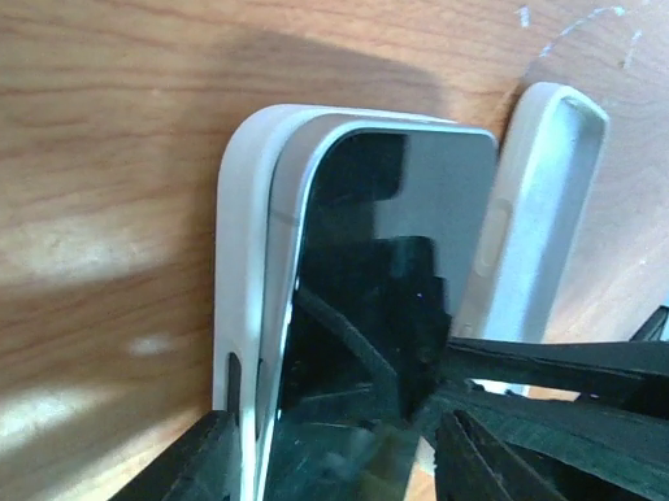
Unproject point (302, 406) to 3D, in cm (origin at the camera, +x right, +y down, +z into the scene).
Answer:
(-0.6, 3.0, 9.8)

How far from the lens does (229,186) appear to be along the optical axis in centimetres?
8.5

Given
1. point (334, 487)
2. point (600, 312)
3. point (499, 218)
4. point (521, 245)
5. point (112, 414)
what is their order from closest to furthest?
point (112, 414) < point (334, 487) < point (499, 218) < point (521, 245) < point (600, 312)

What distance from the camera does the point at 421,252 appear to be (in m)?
0.114

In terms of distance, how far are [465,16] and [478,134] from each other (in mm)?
39

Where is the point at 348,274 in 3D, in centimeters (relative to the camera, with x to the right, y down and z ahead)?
(0.3, 0.5, 9.6)

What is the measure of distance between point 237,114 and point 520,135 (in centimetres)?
10.7

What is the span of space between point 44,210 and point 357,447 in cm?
8.6

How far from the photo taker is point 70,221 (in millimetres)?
75

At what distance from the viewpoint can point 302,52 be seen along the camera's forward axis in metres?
0.098

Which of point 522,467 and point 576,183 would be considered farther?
point 576,183

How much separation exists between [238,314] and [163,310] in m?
0.015

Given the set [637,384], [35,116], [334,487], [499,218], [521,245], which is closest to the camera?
[35,116]

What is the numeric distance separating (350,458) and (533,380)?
64 mm

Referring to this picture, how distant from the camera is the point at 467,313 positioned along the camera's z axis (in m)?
0.177

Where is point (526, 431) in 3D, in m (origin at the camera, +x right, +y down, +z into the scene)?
(0.048, 0.045, 0.126)

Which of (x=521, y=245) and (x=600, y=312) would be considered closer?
(x=521, y=245)

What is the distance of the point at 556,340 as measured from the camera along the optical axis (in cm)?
29.7

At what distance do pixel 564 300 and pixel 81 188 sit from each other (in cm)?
26.9

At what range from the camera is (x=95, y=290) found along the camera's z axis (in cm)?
8.1

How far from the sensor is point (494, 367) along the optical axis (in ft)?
0.496

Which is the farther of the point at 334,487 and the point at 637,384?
the point at 637,384

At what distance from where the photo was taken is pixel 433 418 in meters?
0.137
